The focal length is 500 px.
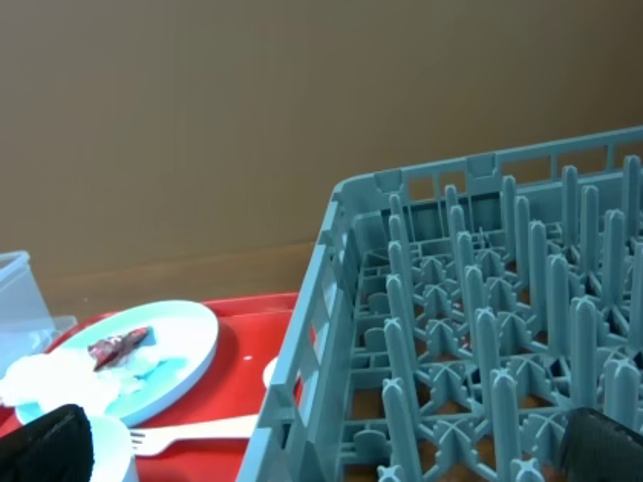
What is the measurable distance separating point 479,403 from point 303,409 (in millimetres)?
129

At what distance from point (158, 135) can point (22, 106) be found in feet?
0.629

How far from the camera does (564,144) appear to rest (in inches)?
18.97

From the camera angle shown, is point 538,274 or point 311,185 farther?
point 311,185

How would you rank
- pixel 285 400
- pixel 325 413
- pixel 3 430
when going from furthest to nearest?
pixel 3 430
pixel 325 413
pixel 285 400

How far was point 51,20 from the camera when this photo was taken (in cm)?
61.0

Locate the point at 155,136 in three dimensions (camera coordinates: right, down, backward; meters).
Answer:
(-0.215, -0.135, -0.648)

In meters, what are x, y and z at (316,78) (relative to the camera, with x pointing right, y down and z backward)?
(-0.006, -0.190, -0.585)

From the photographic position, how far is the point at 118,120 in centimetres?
64.6

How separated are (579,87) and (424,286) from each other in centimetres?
29.2

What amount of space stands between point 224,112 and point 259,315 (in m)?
0.267

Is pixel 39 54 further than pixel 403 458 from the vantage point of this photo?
Yes

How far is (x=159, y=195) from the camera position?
0.680m

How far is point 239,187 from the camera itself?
2.151 feet

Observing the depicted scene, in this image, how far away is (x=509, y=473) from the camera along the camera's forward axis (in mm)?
251

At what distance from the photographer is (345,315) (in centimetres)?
40.1

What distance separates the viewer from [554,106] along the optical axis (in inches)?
21.71
